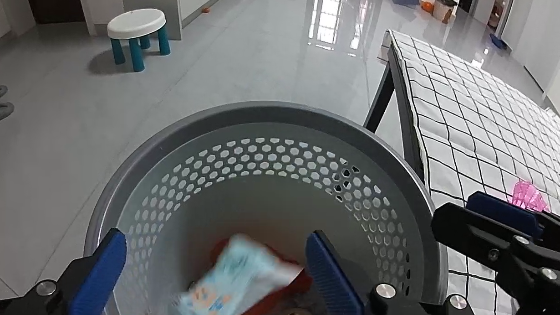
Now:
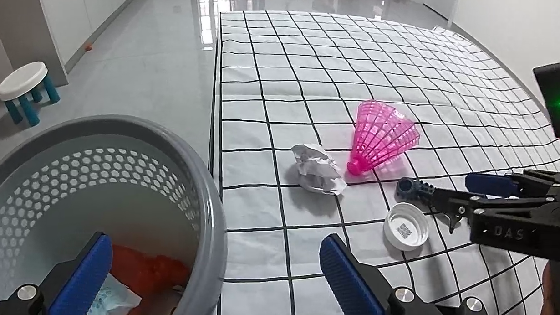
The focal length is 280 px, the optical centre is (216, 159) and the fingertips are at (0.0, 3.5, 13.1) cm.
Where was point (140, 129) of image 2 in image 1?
[357, 134]
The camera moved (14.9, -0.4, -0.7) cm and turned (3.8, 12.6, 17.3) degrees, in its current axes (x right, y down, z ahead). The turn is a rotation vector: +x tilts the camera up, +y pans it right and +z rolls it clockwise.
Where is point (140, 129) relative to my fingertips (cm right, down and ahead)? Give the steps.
Match in image 1: (357, 134)
Lens distortion: too large to triangulate
Depth ≈ 25.2 cm
Right of the camera ≈ -7.0 cm
Down from the camera ≈ -2.8 cm
From the fingertips = (right, down, depth) - fingertips = (-7.0, -2.8, 25.2) - (0.0, 3.5, 13.1) = (-7.0, -6.3, 12.1) cm
Would closing now pinch that exact spot? no
